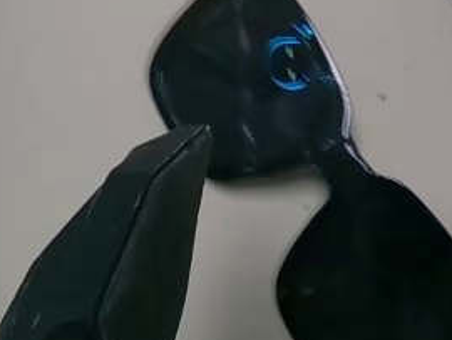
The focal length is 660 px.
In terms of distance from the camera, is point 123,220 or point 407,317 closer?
point 123,220

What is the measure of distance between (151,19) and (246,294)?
88 mm

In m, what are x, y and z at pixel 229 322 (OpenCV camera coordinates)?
(0.002, 0.043, 0.193)

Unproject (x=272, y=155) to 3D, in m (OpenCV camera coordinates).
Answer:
(0.014, -0.005, 0.197)

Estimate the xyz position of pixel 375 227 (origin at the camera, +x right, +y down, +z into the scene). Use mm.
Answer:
(44, 17, 192)

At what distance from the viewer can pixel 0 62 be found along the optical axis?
200mm

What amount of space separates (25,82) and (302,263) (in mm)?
96

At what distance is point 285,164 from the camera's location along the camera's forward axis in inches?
7.77

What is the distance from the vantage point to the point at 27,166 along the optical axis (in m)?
0.196

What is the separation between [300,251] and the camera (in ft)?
0.636

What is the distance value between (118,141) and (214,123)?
0.029 meters

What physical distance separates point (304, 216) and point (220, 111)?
0.040 m

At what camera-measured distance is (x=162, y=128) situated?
0.201 metres

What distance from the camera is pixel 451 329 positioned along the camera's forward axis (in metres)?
0.189

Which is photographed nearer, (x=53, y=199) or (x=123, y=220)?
(x=123, y=220)

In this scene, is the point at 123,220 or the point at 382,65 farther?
the point at 382,65

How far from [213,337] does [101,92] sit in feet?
0.256

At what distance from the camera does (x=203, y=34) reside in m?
0.202

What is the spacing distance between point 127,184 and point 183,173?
0.045ft

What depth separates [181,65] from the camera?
20.2 centimetres

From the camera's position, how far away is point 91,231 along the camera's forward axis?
0.302 ft
